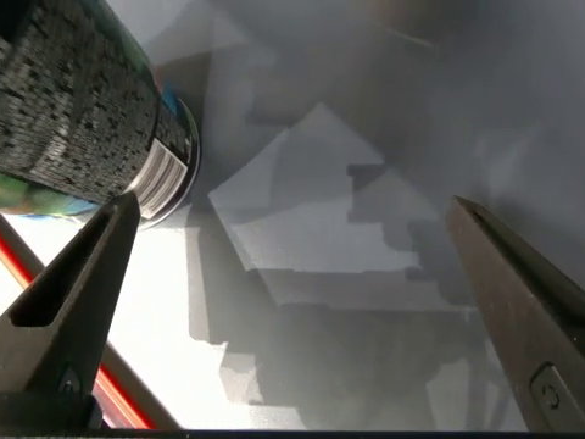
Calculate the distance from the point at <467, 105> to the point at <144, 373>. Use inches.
About 7.0 inches.

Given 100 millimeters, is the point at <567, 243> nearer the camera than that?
No

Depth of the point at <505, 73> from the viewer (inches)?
Roughly 7.1 inches.

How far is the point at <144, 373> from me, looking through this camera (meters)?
0.156 meters.

